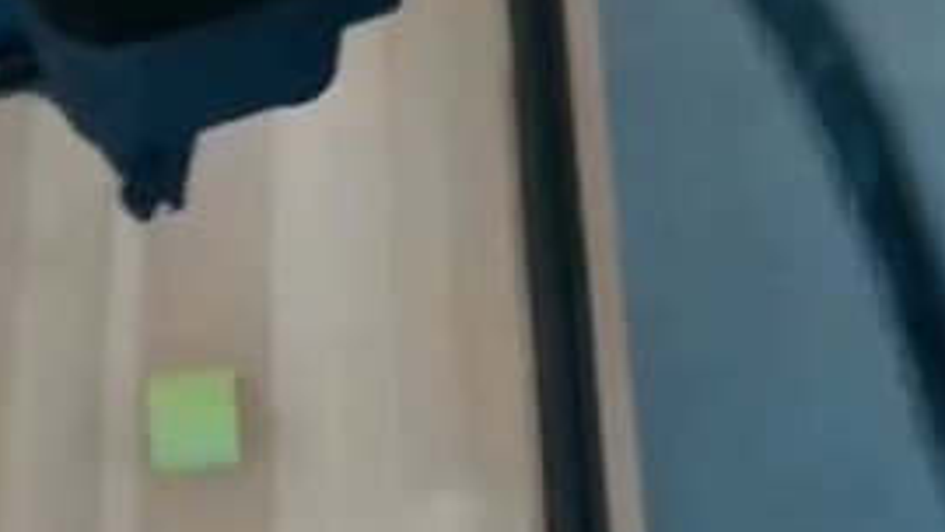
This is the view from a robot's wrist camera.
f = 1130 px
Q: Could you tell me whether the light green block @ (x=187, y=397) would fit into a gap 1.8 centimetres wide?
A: No.
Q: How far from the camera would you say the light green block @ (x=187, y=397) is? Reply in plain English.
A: The distance from the camera to the light green block @ (x=187, y=397) is 41.5 centimetres.
